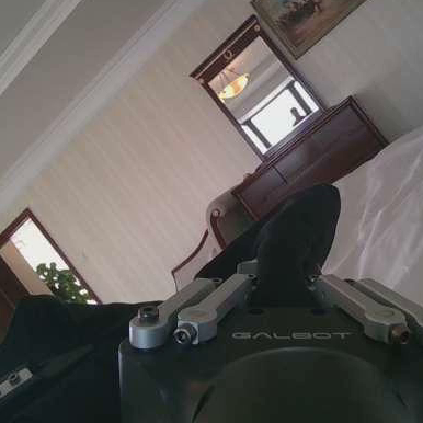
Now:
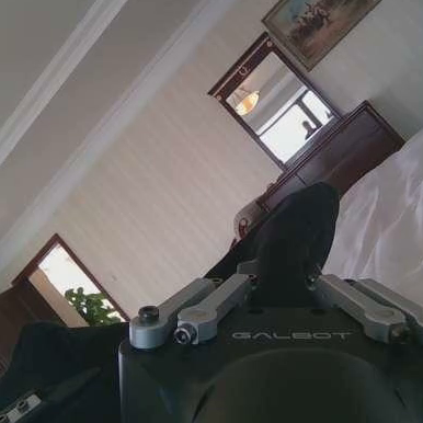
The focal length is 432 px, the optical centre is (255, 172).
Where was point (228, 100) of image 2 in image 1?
[212, 83]
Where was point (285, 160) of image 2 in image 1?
[265, 151]
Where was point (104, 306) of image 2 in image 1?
[77, 282]
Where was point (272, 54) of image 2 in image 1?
[259, 39]
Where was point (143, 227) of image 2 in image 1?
[116, 208]
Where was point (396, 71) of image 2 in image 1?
[385, 67]
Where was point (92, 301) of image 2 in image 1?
[65, 277]
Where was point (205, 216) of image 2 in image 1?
[180, 201]
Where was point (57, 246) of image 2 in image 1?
[28, 220]
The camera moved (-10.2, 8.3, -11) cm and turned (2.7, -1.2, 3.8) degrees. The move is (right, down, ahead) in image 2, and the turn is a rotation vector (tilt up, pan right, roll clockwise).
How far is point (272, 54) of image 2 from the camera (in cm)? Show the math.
In image 1: (259, 39)
Lens distortion: small
With the camera's turn undone = (259, 39) rotated by (-2.7, 1.2, -3.8) degrees = (260, 61)
Disparity in x = 260 − 272 = -12 px
Pixels from centre = 260 − 255 = 5 px
Depth = (focal length × move right − pixels from centre × move ahead) ÷ disparity = (432 × (-10.2) − 5 × (-11)) ÷ (-12) = (-4406.4 − (-55)) ÷ (-12) = -4351.4 ÷ (-12) = 362.6 cm
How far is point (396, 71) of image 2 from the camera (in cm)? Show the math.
In image 1: (385, 67)
Lens distortion: small
With the camera's turn undone = (385, 67) rotated by (-2.7, 1.2, -3.8) degrees = (387, 79)
Disparity in x = 387 − 396 = -9 px, too small to triangulate
Depth by eye ≈ 344.3 cm
